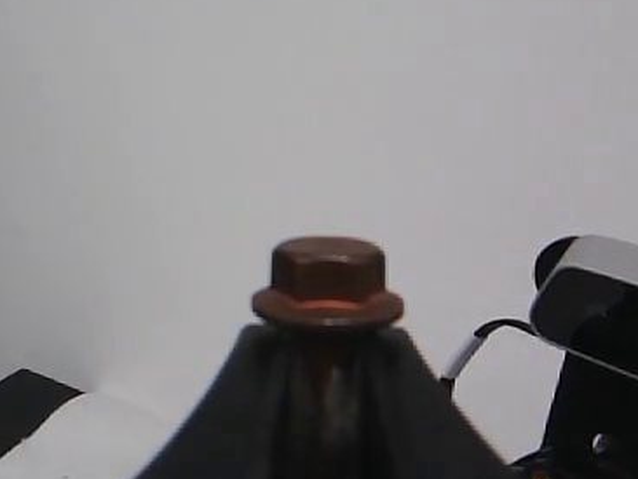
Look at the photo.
camera depth of the point at (x=119, y=310): 0.724 metres
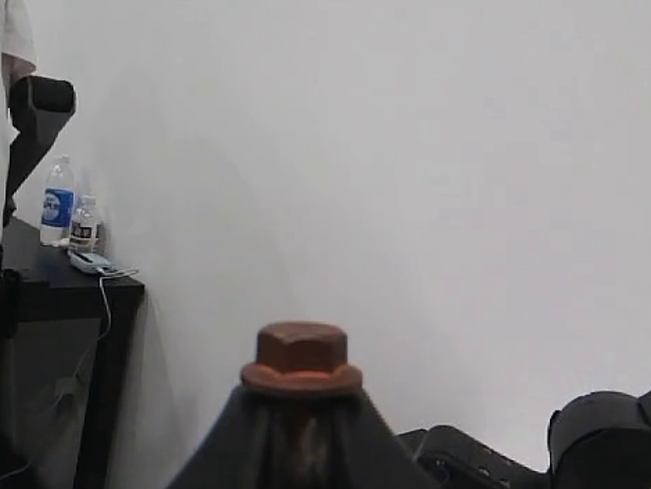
camera depth of the point at (x=93, y=395): 1.407 metres
